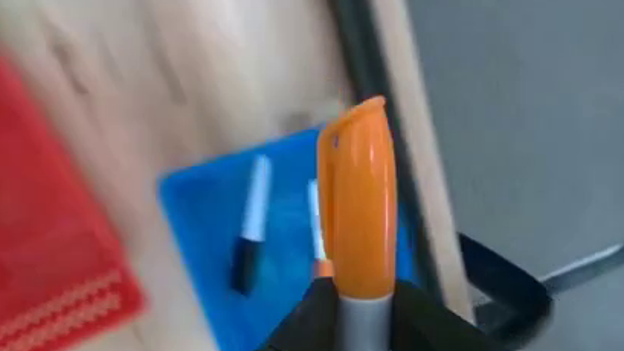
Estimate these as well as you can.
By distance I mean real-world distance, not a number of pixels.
Q: How far does the point at (x=580, y=115) sit from the point at (x=240, y=12)?
A: 1.301 m
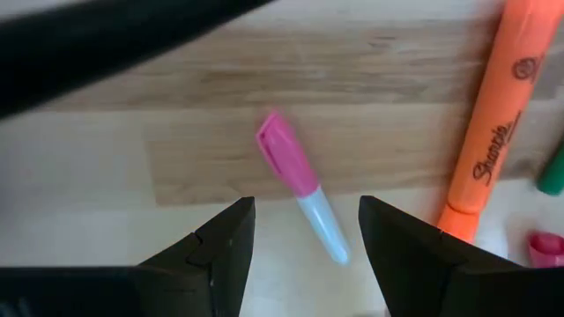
Q: How far does the point at (x=390, y=53) sit from the point at (x=83, y=138)?
A: 0.126 m
